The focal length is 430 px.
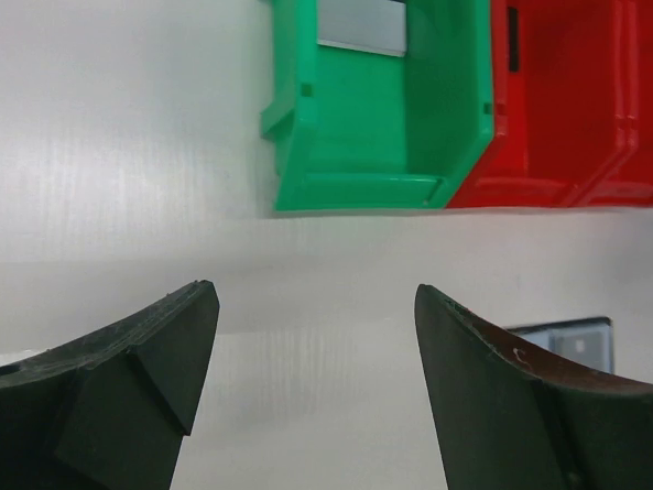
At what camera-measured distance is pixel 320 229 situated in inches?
11.70

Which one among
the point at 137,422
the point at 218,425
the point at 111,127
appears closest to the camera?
the point at 137,422

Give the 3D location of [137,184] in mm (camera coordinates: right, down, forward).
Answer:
(-112, -36, 253)

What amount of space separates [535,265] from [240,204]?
260 millimetres

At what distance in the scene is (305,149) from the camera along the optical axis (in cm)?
22.4

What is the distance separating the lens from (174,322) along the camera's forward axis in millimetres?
109

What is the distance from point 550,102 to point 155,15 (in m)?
0.299

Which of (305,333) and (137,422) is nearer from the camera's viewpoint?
(137,422)

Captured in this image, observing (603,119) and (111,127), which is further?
(603,119)

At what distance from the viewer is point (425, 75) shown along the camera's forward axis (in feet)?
0.969

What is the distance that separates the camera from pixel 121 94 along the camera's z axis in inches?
9.78

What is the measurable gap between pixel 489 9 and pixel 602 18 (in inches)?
4.45

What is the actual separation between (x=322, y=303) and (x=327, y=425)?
86 mm

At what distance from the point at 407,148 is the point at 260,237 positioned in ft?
0.423

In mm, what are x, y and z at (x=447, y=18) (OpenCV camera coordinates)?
(77, -145, 271)

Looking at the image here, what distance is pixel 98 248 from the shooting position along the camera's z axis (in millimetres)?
246

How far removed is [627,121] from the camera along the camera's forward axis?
298 mm

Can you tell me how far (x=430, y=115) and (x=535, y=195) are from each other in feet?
0.360

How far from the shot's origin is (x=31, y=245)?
0.233m

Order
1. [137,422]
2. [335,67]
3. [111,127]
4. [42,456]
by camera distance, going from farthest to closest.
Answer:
[335,67] → [111,127] → [137,422] → [42,456]

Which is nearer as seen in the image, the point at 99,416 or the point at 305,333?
the point at 99,416

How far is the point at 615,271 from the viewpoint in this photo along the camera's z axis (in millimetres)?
413

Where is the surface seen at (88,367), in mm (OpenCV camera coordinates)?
(-42, 21, 75)
